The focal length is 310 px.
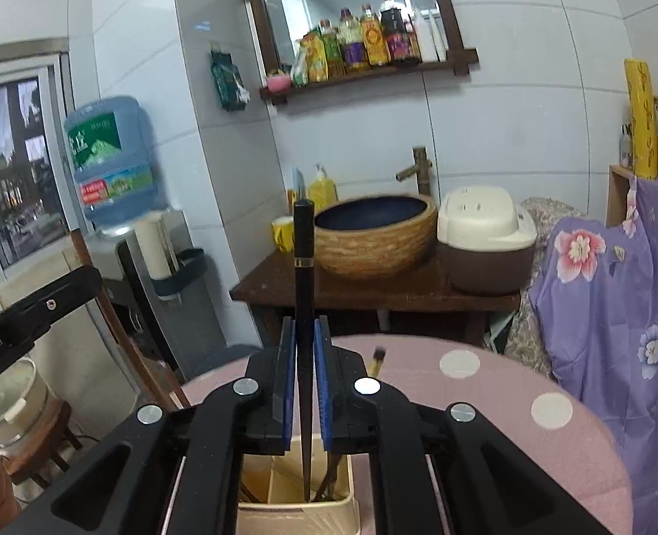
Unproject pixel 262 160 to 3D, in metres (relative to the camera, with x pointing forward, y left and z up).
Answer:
(1.052, 0.236, 0.385)

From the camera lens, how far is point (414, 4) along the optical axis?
725 millimetres

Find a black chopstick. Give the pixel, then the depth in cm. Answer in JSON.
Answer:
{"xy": [303, 275], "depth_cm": 10.9}

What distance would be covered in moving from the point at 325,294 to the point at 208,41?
0.857 meters

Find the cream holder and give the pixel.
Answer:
[298,523]

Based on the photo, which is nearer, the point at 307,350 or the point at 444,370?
the point at 307,350

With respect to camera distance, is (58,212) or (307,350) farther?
(58,212)

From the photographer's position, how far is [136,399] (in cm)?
102.7

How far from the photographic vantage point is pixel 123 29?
0.654 metres

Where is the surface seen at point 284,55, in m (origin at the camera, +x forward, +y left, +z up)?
(0.960, 0.152, 0.788)

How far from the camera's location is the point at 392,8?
0.678 m

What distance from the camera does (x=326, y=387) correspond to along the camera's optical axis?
0.274ft

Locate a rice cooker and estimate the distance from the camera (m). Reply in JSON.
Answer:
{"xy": [485, 234], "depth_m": 0.552}

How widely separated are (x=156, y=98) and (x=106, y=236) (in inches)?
17.86

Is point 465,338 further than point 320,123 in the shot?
No

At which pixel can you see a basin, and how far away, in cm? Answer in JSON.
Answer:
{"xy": [374, 234], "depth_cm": 70.7}

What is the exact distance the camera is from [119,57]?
2.341ft

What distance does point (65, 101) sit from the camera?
0.689 m

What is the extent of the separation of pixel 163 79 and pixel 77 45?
1.795 ft

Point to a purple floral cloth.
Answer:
(631, 300)

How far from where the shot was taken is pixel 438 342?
54.2 centimetres

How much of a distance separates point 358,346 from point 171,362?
0.657 meters
